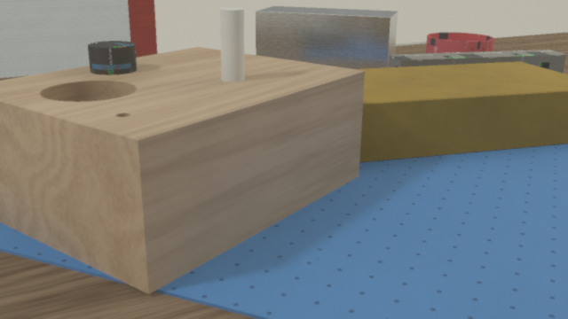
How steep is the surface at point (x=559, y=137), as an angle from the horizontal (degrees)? 90°
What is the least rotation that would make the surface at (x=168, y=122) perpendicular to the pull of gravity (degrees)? 0°
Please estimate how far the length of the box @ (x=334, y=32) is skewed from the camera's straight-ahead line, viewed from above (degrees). 73°
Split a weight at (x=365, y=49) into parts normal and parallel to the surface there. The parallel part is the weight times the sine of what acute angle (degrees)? 90°
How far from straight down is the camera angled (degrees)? 71°
